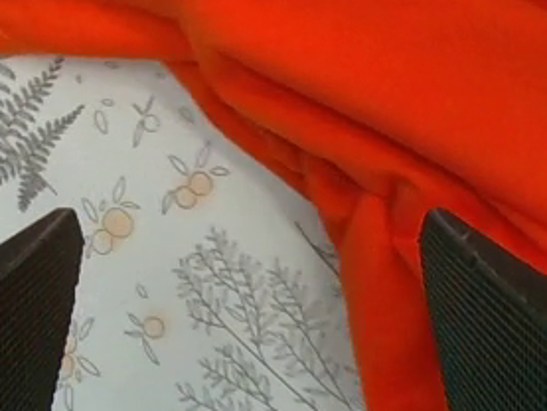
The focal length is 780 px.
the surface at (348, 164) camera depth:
25 centimeters
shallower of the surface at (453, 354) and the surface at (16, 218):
the surface at (453, 354)
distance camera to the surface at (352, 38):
23 centimeters
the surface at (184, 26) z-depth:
25 centimeters
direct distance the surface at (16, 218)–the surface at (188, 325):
8 centimeters
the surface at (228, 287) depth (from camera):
30 centimeters
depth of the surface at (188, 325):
30 centimeters
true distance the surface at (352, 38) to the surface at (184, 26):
5 centimeters
